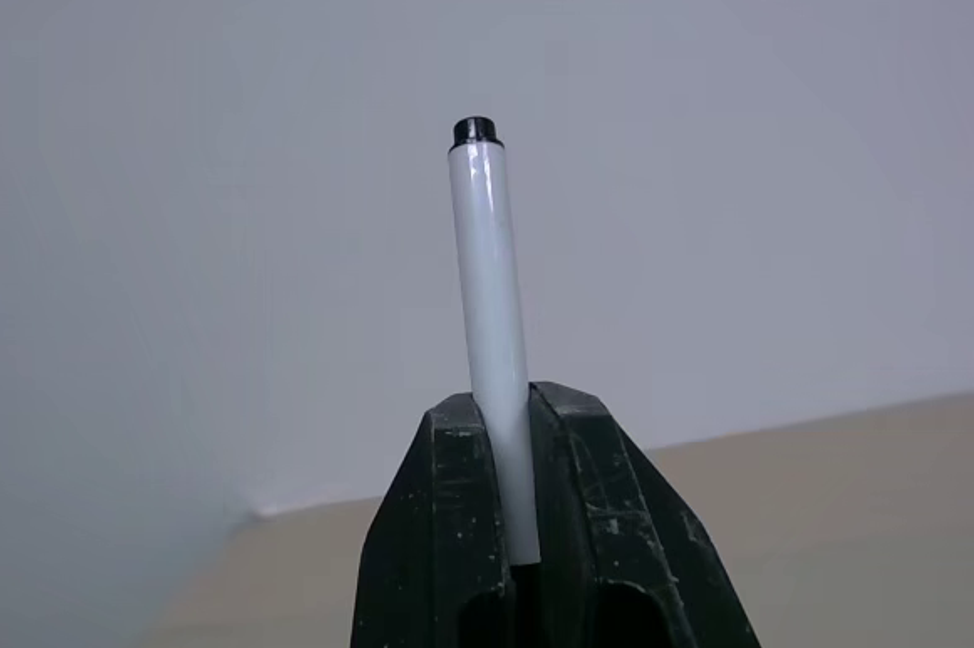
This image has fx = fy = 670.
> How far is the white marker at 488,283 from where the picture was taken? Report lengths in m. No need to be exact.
0.09m
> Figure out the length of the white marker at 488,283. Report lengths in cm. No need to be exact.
6cm
